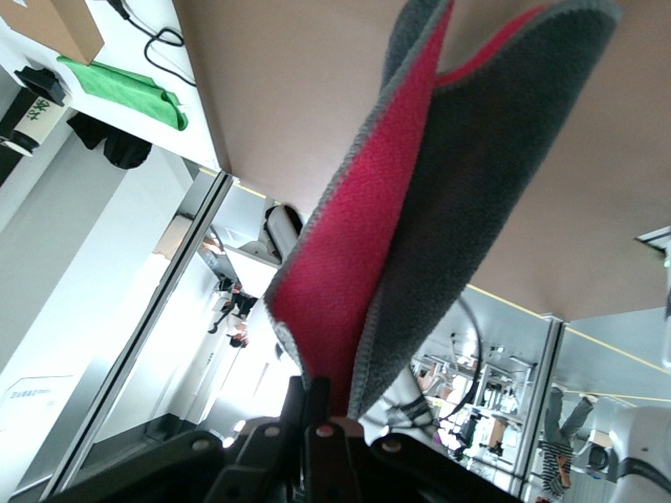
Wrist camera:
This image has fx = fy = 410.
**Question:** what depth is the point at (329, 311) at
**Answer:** 6.2 in

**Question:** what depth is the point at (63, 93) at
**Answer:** 44.4 in

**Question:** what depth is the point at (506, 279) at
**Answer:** 44.8 in

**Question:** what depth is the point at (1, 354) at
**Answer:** 80.7 in

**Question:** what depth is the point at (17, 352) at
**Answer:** 82.3 in

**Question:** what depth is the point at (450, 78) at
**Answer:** 7.1 in

